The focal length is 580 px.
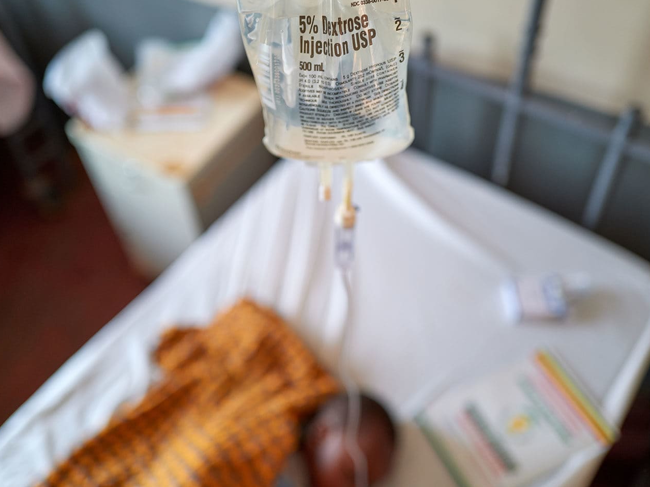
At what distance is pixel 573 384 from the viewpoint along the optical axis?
42.4 inches

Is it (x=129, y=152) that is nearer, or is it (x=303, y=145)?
(x=303, y=145)

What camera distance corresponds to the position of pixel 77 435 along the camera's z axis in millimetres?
1004

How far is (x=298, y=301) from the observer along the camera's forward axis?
1.21 meters

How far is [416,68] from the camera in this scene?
1296 mm

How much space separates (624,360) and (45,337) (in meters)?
1.26

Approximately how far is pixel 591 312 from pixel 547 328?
0.31 ft

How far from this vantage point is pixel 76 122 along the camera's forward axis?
1.53m

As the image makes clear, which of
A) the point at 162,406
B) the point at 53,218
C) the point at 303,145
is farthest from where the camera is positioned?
the point at 53,218

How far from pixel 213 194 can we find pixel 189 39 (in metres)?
0.53

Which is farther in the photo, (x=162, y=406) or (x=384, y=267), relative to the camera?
(x=384, y=267)

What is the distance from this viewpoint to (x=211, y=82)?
161 cm

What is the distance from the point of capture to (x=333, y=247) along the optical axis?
1.17m

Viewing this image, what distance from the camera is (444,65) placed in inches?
50.9

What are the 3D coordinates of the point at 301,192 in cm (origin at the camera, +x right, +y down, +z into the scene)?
(-6, -12, 136)

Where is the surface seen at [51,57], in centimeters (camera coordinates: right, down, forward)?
(-98, -67, 207)

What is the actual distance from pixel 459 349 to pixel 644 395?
0.68 metres

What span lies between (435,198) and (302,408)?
588 millimetres

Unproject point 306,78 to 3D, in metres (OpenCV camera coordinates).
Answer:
(-0.02, -0.13, 0.47)

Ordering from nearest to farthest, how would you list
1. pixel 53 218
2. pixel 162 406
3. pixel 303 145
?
pixel 303 145, pixel 162 406, pixel 53 218

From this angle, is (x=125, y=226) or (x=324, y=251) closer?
(x=324, y=251)

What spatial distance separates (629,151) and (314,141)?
0.84m

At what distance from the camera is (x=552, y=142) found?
1.32 meters
